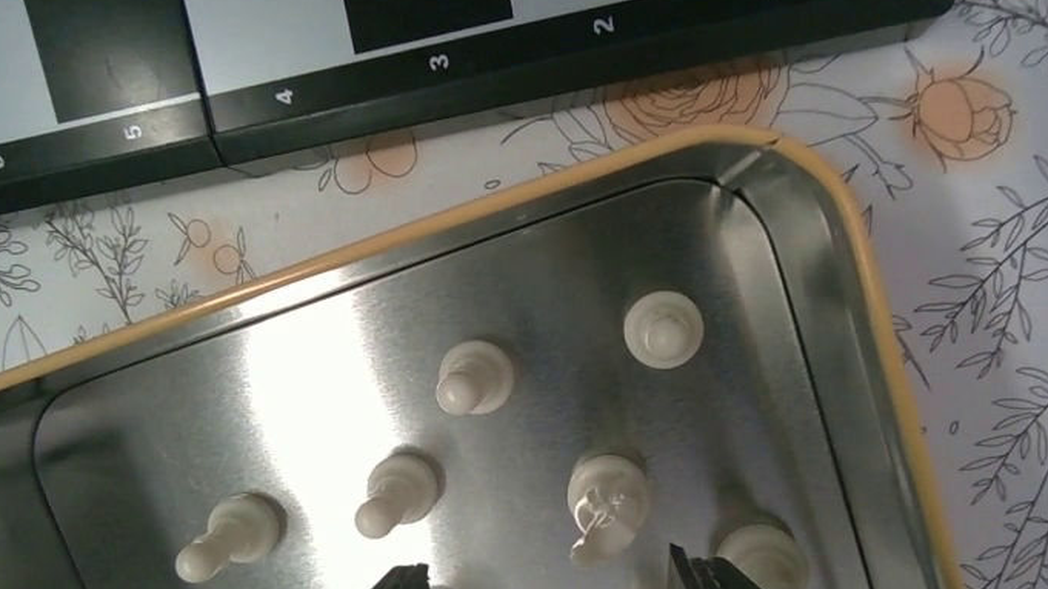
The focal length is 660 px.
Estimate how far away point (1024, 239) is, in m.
0.136
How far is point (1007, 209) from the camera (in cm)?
13.5
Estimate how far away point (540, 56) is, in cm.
12.4
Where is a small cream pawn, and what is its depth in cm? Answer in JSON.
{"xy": [242, 535], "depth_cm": 14.7}
